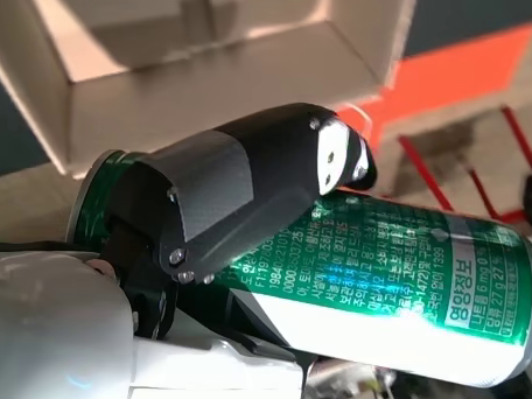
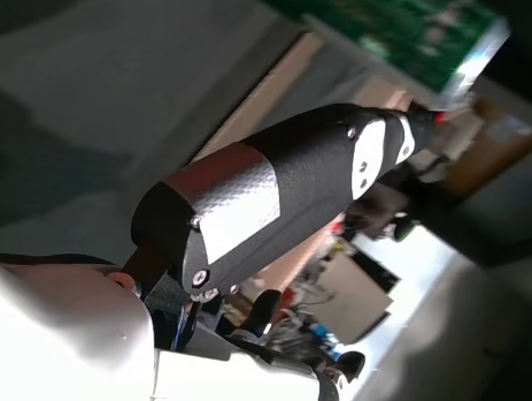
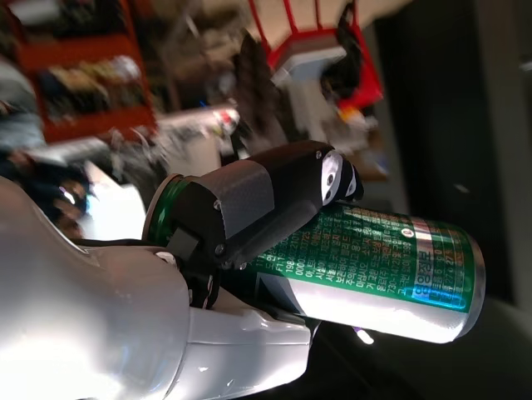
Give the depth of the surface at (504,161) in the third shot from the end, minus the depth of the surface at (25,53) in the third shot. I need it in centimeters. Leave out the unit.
95
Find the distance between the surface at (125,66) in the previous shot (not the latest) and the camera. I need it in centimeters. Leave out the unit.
20
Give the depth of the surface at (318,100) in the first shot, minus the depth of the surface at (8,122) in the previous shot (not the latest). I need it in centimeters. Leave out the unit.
15
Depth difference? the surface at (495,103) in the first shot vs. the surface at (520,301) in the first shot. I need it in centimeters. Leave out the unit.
165
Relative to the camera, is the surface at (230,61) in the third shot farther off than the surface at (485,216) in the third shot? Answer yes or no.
no
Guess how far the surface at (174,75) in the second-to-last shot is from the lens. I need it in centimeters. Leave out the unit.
23
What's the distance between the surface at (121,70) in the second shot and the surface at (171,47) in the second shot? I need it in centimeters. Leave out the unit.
3
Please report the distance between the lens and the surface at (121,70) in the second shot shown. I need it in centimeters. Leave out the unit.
20
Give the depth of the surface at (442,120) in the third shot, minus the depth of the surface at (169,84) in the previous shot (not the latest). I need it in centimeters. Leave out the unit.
235
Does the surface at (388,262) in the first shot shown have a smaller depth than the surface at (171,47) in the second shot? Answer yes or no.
yes
